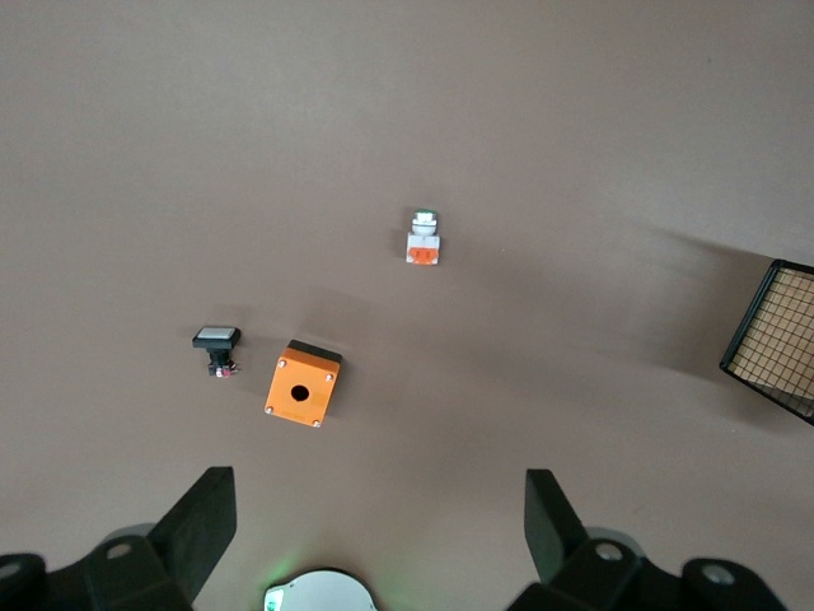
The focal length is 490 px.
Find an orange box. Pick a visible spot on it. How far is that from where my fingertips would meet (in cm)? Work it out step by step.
Where the fingertips would meet: pixel (379, 497), depth ≈ 16.4 cm
Orange box: pixel (307, 374), depth ≈ 58.9 cm
Ahead = object depth - fingertip depth = 58.9 - 16.4 = 42.5 cm
Right of the fingertips ≈ -11.3 cm
Down from the fingertips ≈ 1.4 cm
Distance = sqrt(ahead^2 + right^2 + down^2) = sqrt(42.5^2 + (-11.3)^2 + 1.4^2) = 44.0 cm
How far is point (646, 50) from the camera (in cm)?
55.3
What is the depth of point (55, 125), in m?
0.562
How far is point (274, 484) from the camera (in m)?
0.701
